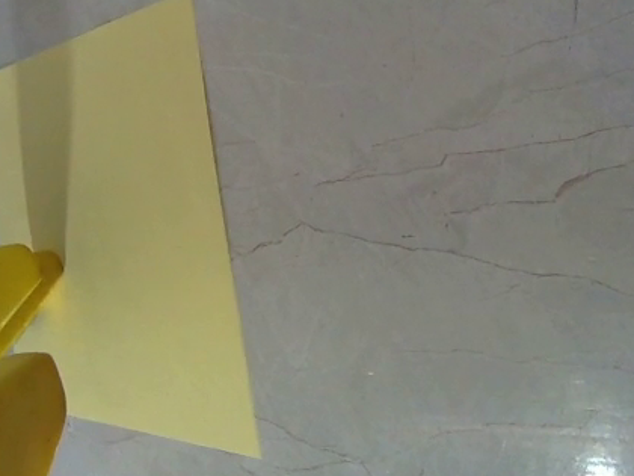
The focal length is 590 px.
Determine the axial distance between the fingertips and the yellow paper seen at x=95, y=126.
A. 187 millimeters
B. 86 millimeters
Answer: A.
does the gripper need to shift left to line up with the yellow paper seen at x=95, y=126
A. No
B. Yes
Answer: B.
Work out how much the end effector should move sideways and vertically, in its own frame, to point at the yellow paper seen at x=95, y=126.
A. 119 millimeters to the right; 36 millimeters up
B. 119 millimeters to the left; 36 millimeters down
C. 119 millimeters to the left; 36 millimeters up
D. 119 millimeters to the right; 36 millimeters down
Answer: B.
